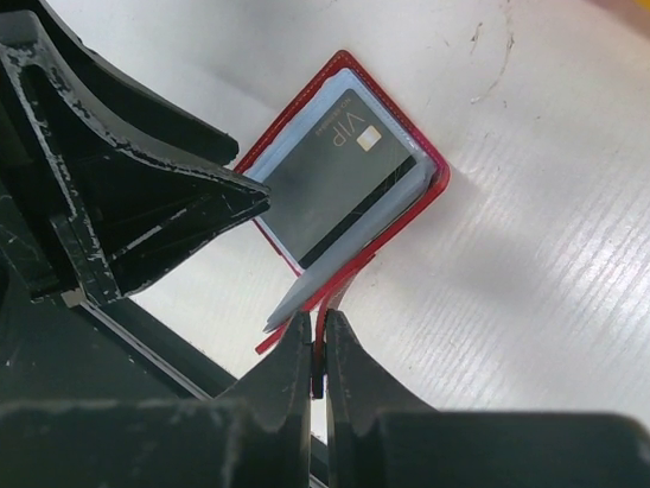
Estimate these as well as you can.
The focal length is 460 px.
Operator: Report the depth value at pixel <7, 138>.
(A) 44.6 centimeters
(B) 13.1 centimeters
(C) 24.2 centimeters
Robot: B
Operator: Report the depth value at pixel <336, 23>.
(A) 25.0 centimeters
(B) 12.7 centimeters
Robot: A
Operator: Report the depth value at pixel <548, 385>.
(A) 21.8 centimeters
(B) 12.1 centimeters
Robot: A
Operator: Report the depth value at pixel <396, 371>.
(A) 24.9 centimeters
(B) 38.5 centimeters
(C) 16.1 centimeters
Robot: A
